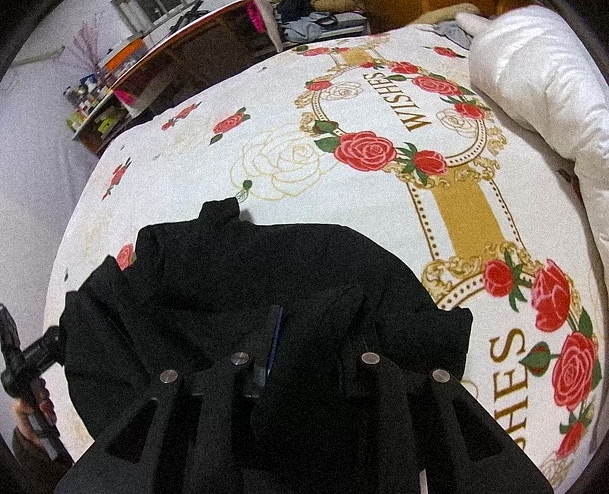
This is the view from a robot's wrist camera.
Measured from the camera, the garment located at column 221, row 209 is 10.5 in away.
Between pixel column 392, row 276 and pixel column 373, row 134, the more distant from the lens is pixel column 373, row 134.
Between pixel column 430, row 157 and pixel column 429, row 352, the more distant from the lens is pixel column 430, row 157.
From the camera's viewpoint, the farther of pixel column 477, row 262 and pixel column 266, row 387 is pixel column 477, row 262.
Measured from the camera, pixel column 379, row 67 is 17.1 in away.
